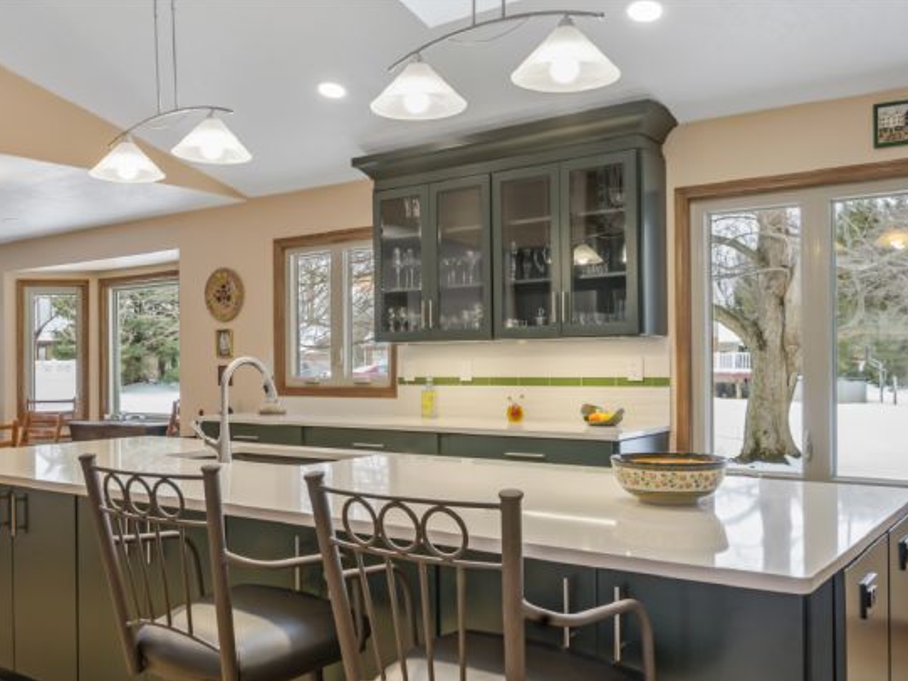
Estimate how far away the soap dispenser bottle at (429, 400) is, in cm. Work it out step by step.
Opposite edges: (428, 377), (428, 418)
Physical size ≈ 25.4 cm
Size in the image = 418 − 377 = 41 px
Focal length ≈ 870 px
Distance from the camera = focal length × physical size ÷ size in the image = 870 × 25.4 ÷ 41 = 539.0 cm
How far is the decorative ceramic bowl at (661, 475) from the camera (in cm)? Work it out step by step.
Opposite edges: (612, 469), (726, 469)
Physical size ≈ 26.0 cm
Size in the image = 726 − 612 = 114 px
Distance from the camera = focal length × physical size ÷ size in the image = 870 × 26.0 ÷ 114 = 198.4 cm
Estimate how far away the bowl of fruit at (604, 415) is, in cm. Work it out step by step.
Opposite edges: (580, 412), (623, 417)
Physical size ≈ 21.2 cm
Size in the image = √((623 − 580)² + (417 − 412)²) = 43 px
Distance from the camera = focal length × physical size ÷ size in the image = 870 × 21.2 ÷ 43 = 428.9 cm
